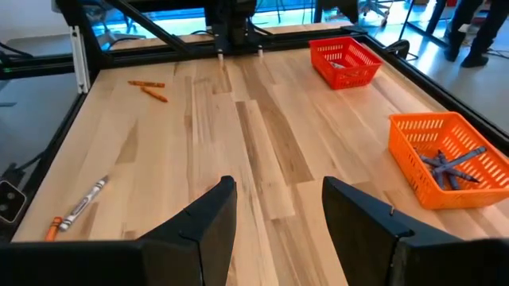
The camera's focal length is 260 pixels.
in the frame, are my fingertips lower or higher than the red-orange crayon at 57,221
higher
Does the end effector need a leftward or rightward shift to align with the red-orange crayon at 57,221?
left
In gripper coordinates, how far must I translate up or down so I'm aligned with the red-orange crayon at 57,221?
down: 156 mm
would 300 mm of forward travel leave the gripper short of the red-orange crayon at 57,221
no
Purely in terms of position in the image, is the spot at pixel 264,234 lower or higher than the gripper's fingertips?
lower
